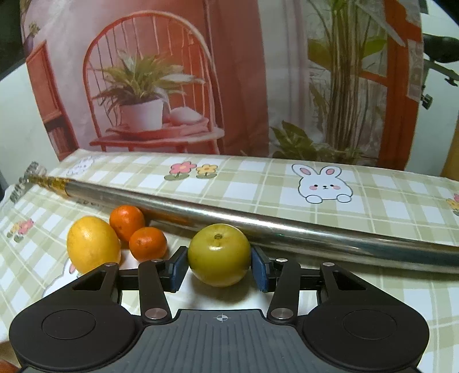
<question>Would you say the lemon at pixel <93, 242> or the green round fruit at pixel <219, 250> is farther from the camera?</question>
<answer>the lemon</answer>
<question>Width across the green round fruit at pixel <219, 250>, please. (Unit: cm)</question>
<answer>4.0 cm</answer>
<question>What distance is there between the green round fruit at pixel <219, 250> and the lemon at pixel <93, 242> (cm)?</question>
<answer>11.1 cm</answer>
